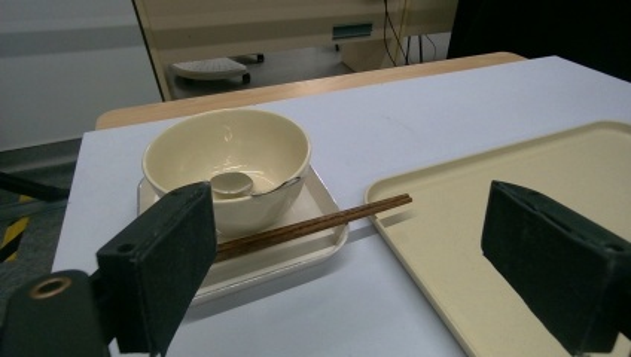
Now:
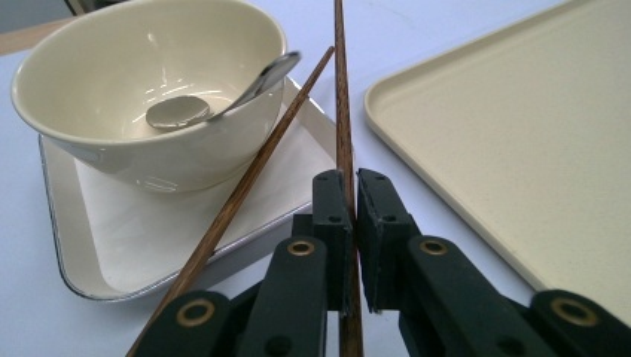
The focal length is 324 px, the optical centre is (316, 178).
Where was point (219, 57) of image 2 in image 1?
[267, 150]
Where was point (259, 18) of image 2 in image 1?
[297, 132]
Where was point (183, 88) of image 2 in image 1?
[238, 167]
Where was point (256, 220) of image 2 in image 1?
[269, 268]
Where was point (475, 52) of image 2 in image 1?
[462, 170]
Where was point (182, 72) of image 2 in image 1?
[240, 156]
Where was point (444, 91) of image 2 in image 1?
[430, 196]
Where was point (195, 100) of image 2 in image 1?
[244, 177]
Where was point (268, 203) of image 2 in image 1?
[280, 257]
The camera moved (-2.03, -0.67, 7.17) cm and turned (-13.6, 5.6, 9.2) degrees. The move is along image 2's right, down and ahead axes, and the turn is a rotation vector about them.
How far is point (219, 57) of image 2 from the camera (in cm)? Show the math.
Match in image 1: (267, 150)
Lens distortion: small
With the camera's turn undone = (267, 150) rotated by (13.6, -5.6, -9.2) degrees = (220, 80)
Disparity in y = 80 - 57 = 23 px
Pixels from centre = 80 - 178 = -98 px
Depth = (focal length · move down - pixels from centre · move ahead) / disparity = (324 · (-0.67) - (-98) · 7.17) / 23 = (-217.08 - (-702.66)) / 23 = 485.58 / 23 = 21.1 cm
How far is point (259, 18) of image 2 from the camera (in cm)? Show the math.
Match in image 1: (297, 132)
Lens distortion: small
With the camera's turn undone = (297, 132) rotated by (13.6, -5.6, -9.2) degrees = (248, 55)
Disparity in y = 55 - 18 = 37 px
Pixels from centre = 55 - 178 = -123 px
Depth = (focal length · move down - pixels from centre · move ahead) / disparity = (324 · (-0.67) - (-123) · 7.17) / 37 = (-217.08 - (-881.91)) / 37 = 664.83 / 37 = 18.0 cm
